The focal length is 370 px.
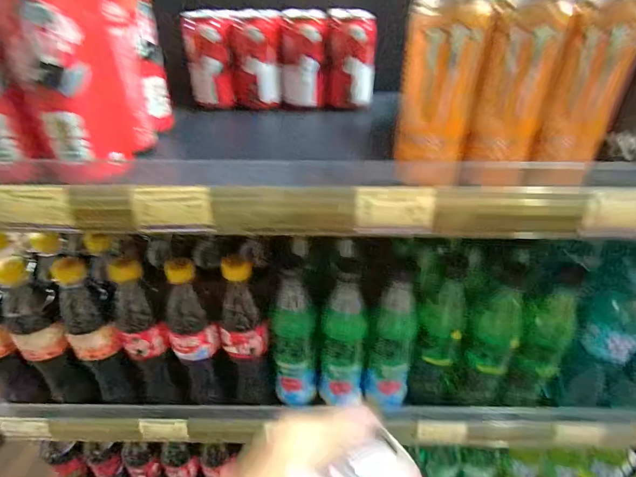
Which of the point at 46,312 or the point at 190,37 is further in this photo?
the point at 190,37

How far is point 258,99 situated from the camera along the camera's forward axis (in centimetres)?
53.1

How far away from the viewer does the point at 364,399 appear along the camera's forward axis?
51.9cm

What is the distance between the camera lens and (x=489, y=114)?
0.30 m

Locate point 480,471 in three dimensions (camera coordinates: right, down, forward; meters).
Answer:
(0.273, 0.390, 0.617)

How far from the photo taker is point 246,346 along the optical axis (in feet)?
1.47

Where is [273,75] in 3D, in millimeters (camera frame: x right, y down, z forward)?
(-64, -231, 523)

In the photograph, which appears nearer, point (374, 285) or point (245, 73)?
point (374, 285)

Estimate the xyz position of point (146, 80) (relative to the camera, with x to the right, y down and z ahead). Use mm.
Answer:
(-190, -176, 409)

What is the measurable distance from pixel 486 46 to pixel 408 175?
112mm

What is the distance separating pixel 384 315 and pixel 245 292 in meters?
0.17

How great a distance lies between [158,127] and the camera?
435 millimetres

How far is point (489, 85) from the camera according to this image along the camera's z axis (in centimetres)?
28.8

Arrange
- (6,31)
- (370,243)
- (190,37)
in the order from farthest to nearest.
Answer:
1. (190,37)
2. (370,243)
3. (6,31)

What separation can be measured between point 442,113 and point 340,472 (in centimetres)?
25.7

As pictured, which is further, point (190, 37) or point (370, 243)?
point (190, 37)

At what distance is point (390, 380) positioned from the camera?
0.49 m

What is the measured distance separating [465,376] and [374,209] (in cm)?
30.7

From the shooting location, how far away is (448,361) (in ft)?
1.57

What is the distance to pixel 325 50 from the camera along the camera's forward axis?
503 mm

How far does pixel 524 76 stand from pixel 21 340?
58.7cm

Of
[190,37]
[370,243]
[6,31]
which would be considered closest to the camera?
[6,31]

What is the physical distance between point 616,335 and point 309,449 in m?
0.43
